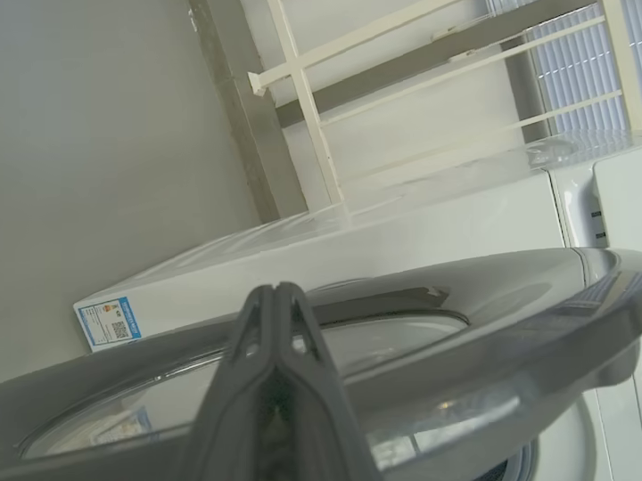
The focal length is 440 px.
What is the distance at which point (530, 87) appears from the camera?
3.511 feet

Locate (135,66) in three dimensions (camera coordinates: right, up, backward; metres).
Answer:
(-0.383, 0.362, -0.848)

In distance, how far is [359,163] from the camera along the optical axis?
1.225 m

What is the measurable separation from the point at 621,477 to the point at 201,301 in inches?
19.85

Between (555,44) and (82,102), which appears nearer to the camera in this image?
(82,102)

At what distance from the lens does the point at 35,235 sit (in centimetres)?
59.5

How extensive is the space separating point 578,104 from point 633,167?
31.19 inches

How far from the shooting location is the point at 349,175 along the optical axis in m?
1.240

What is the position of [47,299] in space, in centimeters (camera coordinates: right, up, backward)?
(-39.6, -8.7, -59.9)

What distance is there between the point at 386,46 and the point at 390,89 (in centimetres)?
10.9

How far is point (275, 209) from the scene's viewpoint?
1.170 meters

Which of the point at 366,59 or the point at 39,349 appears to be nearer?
the point at 39,349

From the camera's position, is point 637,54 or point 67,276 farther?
point 637,54

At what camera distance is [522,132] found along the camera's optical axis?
43.47 inches

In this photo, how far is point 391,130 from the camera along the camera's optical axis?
1.177 m

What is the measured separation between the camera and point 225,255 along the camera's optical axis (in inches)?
23.73

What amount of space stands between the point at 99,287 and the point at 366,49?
2.876ft

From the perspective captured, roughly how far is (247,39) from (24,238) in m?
0.840

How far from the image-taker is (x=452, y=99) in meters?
1.121

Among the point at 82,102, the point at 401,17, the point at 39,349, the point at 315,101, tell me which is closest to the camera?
the point at 39,349

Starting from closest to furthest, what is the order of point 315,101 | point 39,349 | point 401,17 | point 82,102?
point 39,349
point 82,102
point 401,17
point 315,101

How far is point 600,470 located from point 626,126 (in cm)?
81.4

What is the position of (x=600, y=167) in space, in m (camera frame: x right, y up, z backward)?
(0.247, 0.065, -0.391)
